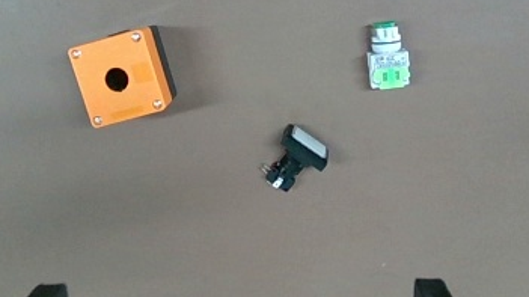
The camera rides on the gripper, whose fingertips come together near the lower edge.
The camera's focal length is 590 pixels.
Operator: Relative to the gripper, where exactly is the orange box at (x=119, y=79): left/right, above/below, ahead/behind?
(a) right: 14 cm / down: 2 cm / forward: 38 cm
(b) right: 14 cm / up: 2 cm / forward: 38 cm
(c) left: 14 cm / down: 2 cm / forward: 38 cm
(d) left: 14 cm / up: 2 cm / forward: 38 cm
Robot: d
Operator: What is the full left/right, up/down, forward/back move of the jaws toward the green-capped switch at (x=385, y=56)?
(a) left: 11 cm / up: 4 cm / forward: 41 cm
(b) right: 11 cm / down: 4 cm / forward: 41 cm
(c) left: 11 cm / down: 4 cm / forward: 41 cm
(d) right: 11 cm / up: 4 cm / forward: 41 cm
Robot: d
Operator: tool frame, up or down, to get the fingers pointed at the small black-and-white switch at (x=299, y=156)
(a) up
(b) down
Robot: b
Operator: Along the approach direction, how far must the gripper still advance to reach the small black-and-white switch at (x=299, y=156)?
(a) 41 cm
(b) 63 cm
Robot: a
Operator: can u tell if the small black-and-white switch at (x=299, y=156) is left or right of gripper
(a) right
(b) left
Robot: a
